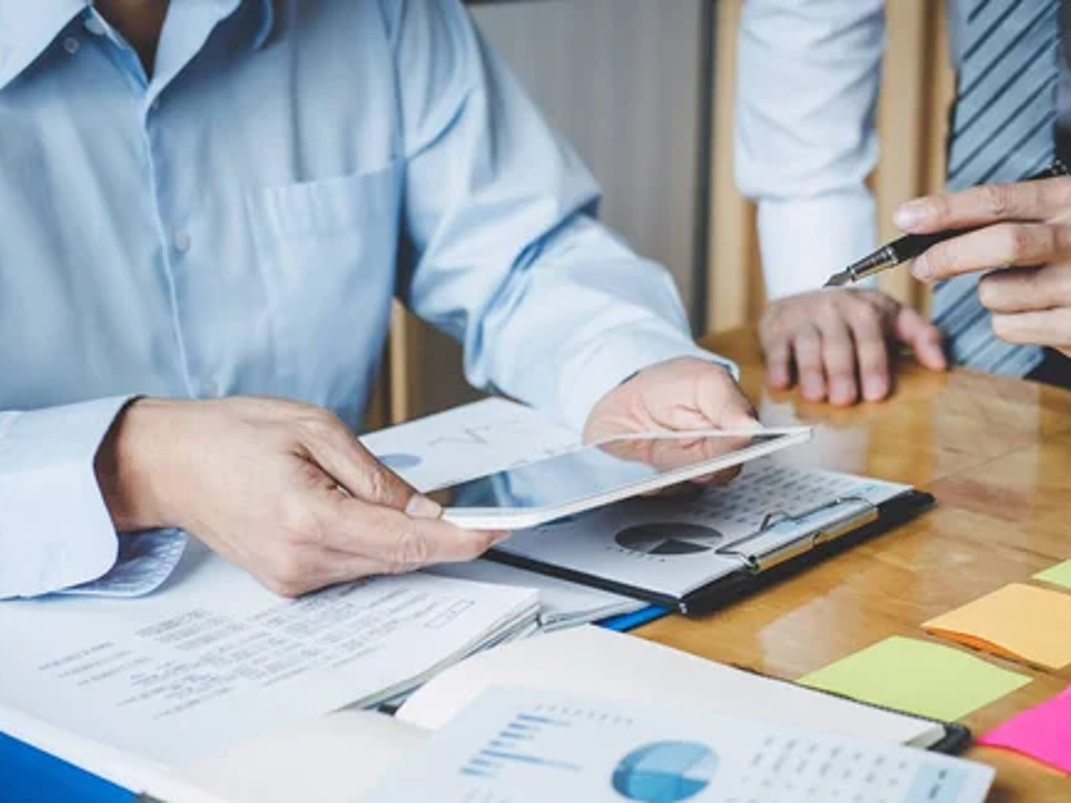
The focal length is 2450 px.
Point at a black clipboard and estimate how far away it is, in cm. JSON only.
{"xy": [759, 550], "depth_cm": 125.5}
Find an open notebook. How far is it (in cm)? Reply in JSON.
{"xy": [567, 663], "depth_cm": 111.2}
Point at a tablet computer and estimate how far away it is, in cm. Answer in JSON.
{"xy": [604, 474], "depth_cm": 126.1}
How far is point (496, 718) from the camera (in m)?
1.03
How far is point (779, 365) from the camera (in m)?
1.63
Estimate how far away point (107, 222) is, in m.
1.44
